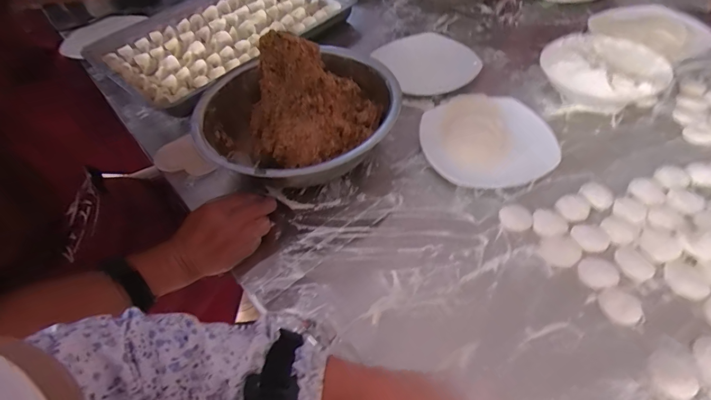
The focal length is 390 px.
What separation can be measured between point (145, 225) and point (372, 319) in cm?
57.5

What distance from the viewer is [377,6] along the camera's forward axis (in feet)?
3.065

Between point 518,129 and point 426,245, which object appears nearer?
point 426,245

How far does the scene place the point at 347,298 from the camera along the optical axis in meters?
0.433

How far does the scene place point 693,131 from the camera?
55.4cm

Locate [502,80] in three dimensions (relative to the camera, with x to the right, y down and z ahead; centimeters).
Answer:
(26.1, -21.2, 68.5)

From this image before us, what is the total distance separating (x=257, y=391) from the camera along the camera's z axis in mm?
256

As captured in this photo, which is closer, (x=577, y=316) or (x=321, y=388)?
(x=321, y=388)

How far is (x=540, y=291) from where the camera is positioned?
0.418m

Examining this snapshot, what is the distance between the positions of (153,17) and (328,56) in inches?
19.23

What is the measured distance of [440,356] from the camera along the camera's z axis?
0.381m

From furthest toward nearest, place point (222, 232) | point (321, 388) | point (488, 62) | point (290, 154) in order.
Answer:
point (488, 62), point (290, 154), point (222, 232), point (321, 388)

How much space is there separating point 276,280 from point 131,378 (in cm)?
22.0

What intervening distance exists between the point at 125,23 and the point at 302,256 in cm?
68.8

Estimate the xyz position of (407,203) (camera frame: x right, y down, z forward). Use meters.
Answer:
(0.069, 0.005, 0.514)

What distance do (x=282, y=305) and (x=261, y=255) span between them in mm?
85

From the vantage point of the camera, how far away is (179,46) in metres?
0.833

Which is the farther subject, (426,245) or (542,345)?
(426,245)

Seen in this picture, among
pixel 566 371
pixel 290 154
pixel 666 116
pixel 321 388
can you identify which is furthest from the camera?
pixel 666 116

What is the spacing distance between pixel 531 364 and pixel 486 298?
7.5 cm

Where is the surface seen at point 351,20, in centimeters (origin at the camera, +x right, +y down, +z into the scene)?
(-1.0, -40.8, 88.0)

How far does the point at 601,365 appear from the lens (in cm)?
36.6

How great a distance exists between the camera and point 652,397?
1.138 feet
